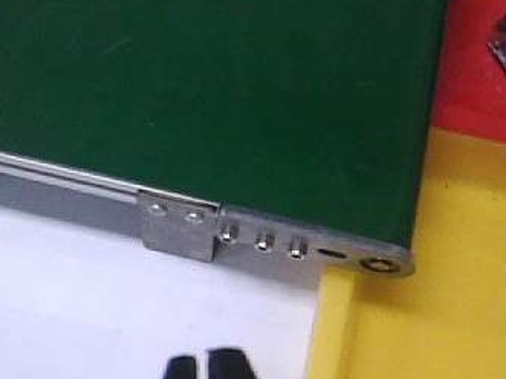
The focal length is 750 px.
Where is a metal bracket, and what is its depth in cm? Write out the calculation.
Pixel: (176, 223)
Edges: (140, 219), (214, 233)
Size in pixels = √((214 - 140)² + (233 - 219)²) = 75 px
True size ≈ 3.4 cm
Distance from the camera = focal length · true size / size in pixels = 750 · 3.4 / 75 = 34.0 cm
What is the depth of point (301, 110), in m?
0.313
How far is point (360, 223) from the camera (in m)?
0.296
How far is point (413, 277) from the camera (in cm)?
35.8
